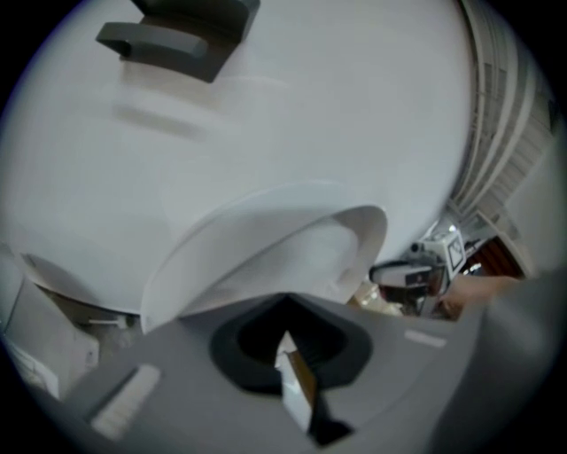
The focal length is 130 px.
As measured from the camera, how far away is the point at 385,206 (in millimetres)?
533

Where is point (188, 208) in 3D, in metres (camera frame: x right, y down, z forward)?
(-0.194, -0.037, 0.233)

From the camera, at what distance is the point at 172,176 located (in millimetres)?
184

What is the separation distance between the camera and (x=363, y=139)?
0.884 ft

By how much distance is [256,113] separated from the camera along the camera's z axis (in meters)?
0.174

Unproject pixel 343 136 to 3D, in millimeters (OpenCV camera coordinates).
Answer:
(131, -202, 250)

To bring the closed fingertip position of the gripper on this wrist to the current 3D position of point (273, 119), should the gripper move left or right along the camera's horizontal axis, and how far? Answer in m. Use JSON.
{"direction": "left", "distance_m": 0.027}

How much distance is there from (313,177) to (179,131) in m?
0.276

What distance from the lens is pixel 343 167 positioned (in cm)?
30.7

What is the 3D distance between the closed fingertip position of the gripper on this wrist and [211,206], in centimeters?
23.3

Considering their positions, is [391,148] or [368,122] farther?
[391,148]

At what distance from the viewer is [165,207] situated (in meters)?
0.209

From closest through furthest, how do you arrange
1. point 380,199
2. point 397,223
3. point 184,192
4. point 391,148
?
1. point 184,192
2. point 391,148
3. point 380,199
4. point 397,223

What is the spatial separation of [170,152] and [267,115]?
169 mm

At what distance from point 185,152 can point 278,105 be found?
171mm

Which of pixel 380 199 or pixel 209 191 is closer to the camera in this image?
pixel 209 191

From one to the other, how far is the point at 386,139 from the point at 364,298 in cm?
72.6

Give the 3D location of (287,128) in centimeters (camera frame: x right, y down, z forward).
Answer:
(0.5, -17.8, 20.7)

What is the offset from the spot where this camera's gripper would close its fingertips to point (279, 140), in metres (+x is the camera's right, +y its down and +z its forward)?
(-0.017, -0.212, 0.108)

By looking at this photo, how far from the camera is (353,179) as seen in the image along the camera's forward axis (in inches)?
13.67

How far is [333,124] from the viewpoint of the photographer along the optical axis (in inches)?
8.87

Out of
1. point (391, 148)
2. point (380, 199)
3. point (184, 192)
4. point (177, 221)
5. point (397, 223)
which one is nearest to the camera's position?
point (184, 192)

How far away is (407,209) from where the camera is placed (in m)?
0.689

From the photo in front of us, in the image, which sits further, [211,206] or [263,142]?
[211,206]

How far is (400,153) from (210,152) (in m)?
0.566

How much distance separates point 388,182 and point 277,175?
0.446 m
